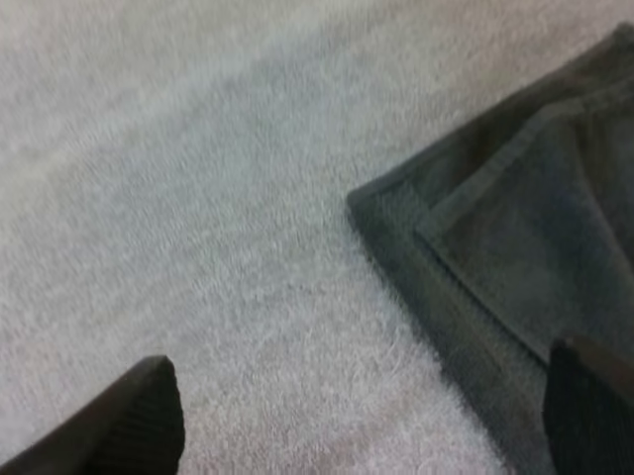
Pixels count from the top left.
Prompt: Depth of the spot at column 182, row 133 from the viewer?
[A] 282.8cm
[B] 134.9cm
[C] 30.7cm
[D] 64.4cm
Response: C

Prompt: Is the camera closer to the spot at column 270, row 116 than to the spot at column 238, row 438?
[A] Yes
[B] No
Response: B

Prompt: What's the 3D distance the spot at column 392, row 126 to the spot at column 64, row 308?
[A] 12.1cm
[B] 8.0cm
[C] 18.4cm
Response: C

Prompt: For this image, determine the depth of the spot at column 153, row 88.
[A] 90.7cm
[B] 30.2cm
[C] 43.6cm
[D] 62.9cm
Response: B

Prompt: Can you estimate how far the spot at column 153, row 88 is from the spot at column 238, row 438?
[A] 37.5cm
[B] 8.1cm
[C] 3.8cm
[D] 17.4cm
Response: D

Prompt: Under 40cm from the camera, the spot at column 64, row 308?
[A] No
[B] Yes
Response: B

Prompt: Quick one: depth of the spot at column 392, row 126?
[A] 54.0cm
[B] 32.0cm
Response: B

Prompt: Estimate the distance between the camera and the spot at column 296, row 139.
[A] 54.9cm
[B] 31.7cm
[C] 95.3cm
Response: B

